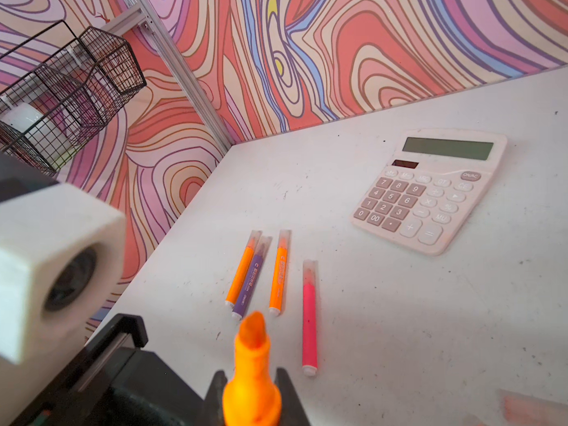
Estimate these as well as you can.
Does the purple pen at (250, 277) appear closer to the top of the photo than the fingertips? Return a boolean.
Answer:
True.
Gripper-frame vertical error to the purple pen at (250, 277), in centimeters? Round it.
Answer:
16 cm down.
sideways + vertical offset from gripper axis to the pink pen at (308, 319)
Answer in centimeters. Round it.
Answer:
7 cm to the right; 14 cm down.
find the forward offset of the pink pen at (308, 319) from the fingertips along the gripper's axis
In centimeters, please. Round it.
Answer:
17 cm.
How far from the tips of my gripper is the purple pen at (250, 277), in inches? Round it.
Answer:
12 in.
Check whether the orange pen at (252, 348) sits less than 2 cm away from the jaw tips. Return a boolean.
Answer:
False
